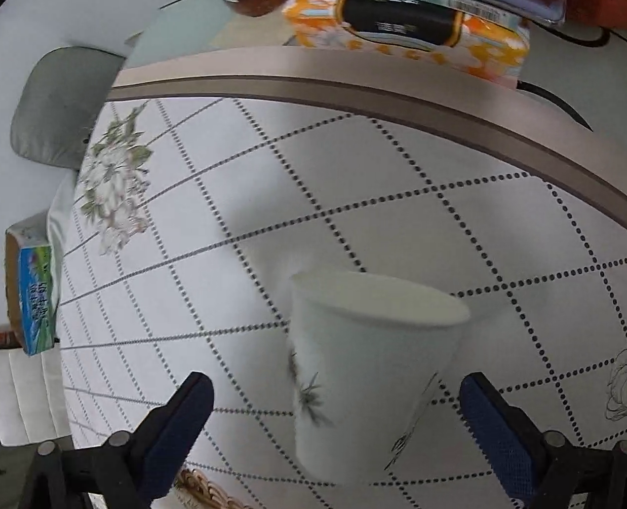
range to the white paper cup located at x=363, y=370 ... 9 cm
the patterned tablecloth located at x=382, y=188 distance from lens ... 16 cm
camera depth of the spot at pixel x=208, y=50 ... 22 cm
estimated depth of the spot at pixel x=395, y=402 ... 9 cm
the spot at pixel x=400, y=135 depth from viewpoint ... 16 cm
the spot at pixel x=359, y=80 distance from lens ... 16 cm
